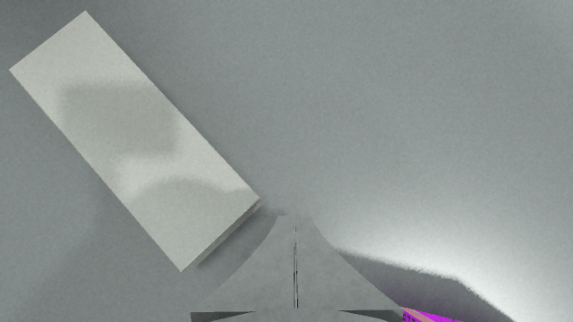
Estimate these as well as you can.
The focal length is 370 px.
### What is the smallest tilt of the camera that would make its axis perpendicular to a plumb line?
~78 deg.

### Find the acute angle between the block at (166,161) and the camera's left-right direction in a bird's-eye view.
~47 deg.

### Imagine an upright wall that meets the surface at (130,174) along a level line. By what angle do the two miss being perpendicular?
~0 deg.

